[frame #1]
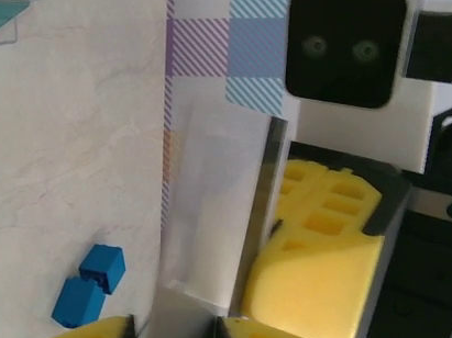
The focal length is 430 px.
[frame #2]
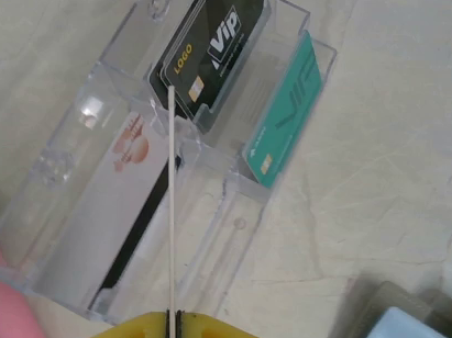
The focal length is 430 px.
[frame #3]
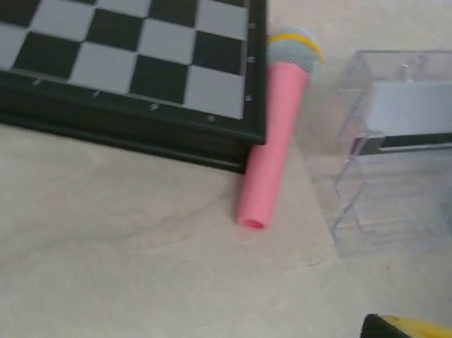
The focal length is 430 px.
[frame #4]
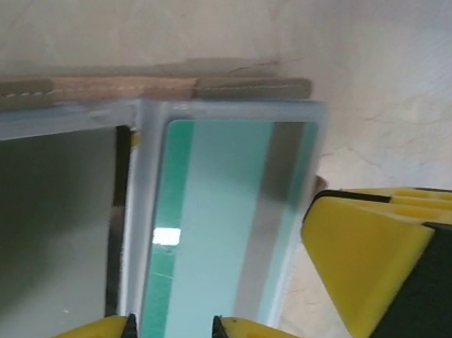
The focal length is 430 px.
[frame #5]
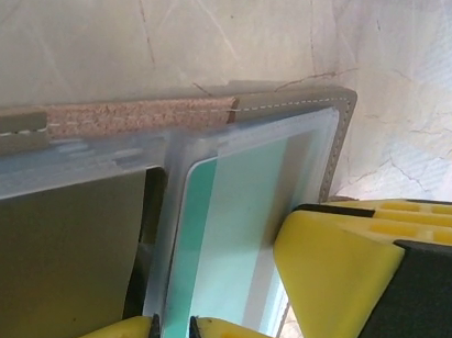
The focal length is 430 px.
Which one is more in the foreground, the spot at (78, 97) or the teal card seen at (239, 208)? The spot at (78, 97) sits closer.
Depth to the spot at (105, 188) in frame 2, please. I'd estimate 18.3 centimeters.
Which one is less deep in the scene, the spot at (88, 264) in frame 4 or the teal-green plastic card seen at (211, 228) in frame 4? The spot at (88, 264) in frame 4 is closer.
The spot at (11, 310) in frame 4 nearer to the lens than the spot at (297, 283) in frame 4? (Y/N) Y
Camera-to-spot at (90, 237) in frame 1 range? 43.8 centimeters or so.
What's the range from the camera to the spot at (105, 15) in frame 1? 42.8 centimeters, roughly.
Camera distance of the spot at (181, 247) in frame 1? It's 8.1 centimeters away.
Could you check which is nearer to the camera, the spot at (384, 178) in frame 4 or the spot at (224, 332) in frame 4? The spot at (224, 332) in frame 4, it seems.
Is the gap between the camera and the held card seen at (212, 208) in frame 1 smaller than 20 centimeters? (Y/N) Y
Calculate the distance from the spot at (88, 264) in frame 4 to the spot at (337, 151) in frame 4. Approximately 14.6 centimeters.
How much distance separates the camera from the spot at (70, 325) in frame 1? Estimated at 37.7 centimeters.
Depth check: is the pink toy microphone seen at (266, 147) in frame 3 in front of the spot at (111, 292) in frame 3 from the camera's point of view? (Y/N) N
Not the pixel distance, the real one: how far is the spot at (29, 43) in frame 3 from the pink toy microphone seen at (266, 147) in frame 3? I'd say 18.2 centimeters.
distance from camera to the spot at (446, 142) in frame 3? 32.0 centimeters from the camera.
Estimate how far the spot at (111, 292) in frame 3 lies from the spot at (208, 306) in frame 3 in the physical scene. My estimate is 6.1 centimeters.
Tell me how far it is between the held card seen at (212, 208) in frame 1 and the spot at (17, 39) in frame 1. About 27.8 centimeters, straight-line.
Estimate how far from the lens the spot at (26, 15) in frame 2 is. Maybe 29.5 centimeters.
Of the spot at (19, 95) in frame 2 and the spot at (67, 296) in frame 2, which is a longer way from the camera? The spot at (19, 95) in frame 2 is further away.
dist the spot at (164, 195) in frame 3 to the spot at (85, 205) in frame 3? Approximately 5.5 centimeters.
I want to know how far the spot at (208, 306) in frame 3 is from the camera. 27.0 centimeters or so.
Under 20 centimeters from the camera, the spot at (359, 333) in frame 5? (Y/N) Y
